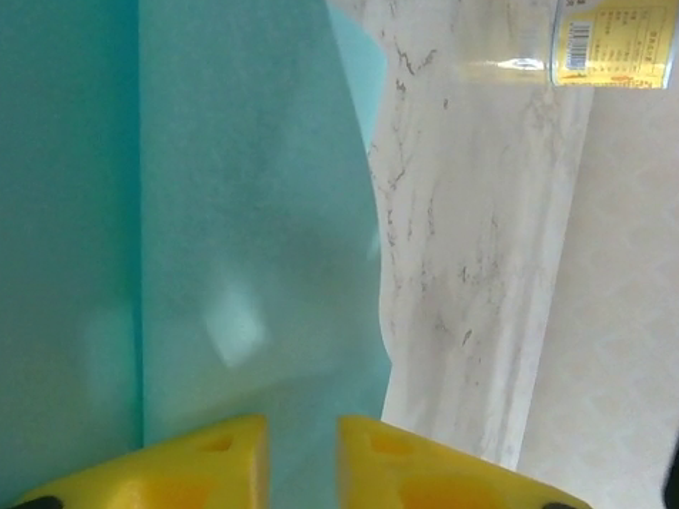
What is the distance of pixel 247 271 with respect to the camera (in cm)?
8.4

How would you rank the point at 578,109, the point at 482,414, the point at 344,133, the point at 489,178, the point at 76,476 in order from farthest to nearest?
the point at 578,109, the point at 482,414, the point at 489,178, the point at 344,133, the point at 76,476

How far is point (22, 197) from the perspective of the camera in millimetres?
57

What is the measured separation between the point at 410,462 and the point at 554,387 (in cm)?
66.6

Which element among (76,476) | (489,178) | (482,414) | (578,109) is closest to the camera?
(76,476)

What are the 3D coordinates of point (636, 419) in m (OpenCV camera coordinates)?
(0.330, 0.185, 0.639)

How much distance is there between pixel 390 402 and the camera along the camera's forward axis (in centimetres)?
18.1

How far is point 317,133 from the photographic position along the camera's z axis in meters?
0.09

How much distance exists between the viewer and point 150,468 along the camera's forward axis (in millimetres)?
69

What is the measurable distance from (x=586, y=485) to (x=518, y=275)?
0.41m

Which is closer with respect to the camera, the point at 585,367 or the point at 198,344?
the point at 198,344

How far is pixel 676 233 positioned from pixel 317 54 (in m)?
0.67

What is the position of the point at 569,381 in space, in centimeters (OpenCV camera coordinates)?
(27.0, 15.0, 67.2)

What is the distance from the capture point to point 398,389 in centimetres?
18.7

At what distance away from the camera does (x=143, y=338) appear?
0.243ft

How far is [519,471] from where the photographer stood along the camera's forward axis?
2.245 ft

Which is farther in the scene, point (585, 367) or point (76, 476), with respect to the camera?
point (585, 367)

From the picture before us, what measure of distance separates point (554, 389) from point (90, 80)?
0.70m

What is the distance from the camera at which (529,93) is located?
12.02 inches

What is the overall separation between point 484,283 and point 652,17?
6.82 inches

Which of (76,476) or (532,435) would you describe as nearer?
(76,476)

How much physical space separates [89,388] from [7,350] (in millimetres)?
14

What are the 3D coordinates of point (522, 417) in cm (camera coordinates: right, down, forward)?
(19.1, 17.1, 59.5)
